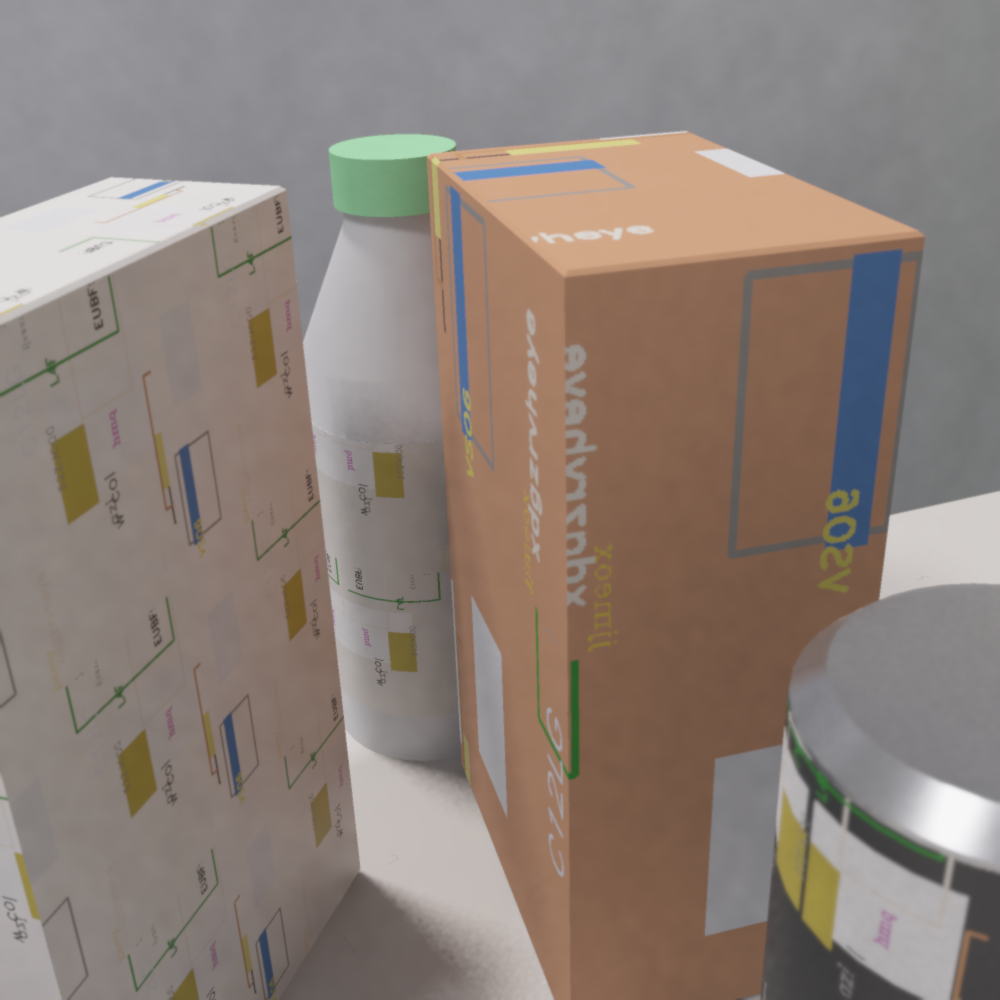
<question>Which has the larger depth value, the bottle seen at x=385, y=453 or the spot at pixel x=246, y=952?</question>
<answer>the bottle seen at x=385, y=453</answer>
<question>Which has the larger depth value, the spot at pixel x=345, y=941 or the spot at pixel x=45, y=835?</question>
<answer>the spot at pixel x=345, y=941</answer>
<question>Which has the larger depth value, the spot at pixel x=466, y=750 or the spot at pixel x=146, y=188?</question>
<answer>the spot at pixel x=466, y=750</answer>
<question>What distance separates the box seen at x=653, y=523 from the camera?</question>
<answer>20.6 centimetres</answer>
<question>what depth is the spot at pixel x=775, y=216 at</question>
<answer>20.7 centimetres</answer>
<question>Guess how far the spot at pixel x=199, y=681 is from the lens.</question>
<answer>22.1 centimetres</answer>
